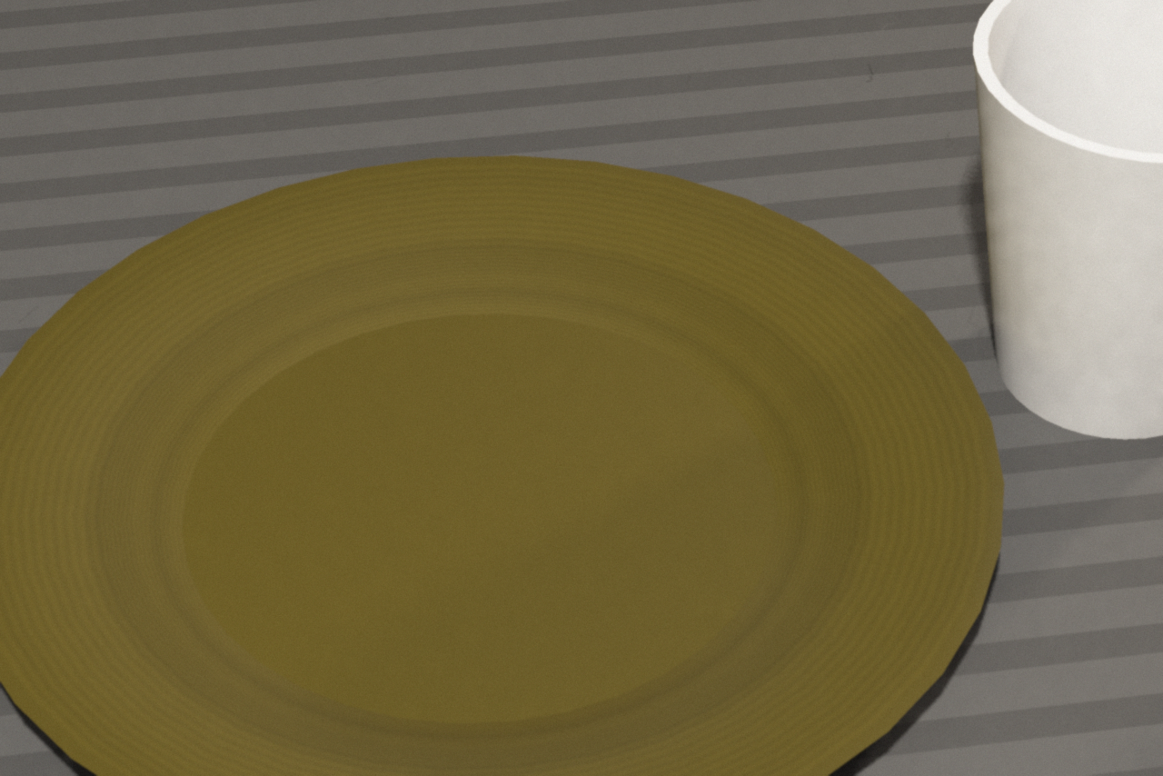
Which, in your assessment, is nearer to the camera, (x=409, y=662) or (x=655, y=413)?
(x=409, y=662)

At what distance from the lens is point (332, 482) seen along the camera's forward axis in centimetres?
64.2

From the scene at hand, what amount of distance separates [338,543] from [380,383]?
0.05 m

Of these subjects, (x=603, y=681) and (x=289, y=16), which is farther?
(x=289, y=16)

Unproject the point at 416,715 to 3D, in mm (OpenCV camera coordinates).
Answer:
(-33, 65, 590)

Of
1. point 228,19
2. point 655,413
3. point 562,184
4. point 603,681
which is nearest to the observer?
point 603,681

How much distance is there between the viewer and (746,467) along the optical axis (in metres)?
0.64

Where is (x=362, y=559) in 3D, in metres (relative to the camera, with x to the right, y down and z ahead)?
(-0.046, 0.036, 0.624)

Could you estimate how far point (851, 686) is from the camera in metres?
0.58

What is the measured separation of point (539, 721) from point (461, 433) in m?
0.09

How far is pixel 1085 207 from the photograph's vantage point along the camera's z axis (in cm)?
60.7

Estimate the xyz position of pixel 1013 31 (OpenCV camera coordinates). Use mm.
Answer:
(93, -77, 640)

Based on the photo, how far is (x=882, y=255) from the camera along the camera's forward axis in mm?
705

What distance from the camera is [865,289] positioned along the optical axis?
674 millimetres

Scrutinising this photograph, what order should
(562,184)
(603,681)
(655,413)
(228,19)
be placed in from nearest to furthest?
(603,681)
(655,413)
(562,184)
(228,19)

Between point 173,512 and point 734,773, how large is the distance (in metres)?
0.14

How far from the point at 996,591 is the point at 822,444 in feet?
0.17

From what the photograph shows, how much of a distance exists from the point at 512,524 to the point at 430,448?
1.20 inches

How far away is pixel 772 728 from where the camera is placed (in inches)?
22.66

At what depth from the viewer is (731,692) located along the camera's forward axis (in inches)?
23.05

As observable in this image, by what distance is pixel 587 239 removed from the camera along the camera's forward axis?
69.3 cm

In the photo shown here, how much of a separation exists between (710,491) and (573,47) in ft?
0.58
